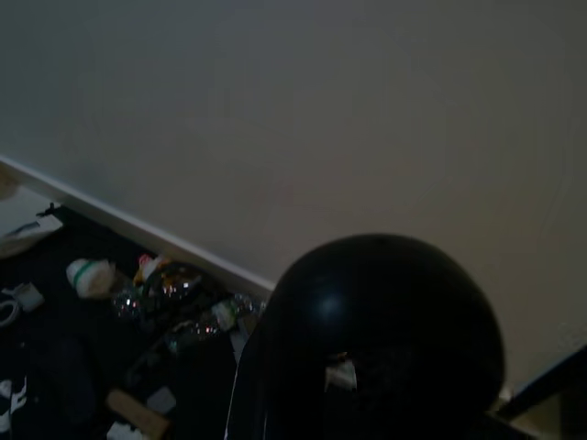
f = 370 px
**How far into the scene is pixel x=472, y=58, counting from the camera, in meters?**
0.267 m from the camera.

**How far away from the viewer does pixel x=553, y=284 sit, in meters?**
0.360 m, roughly.

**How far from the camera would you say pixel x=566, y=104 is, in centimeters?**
Maybe 26.0 cm.

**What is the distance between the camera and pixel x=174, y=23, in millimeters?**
About 365 mm from the camera.

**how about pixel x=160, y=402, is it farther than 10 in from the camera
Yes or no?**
Yes

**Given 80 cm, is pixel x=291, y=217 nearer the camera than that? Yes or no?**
Yes

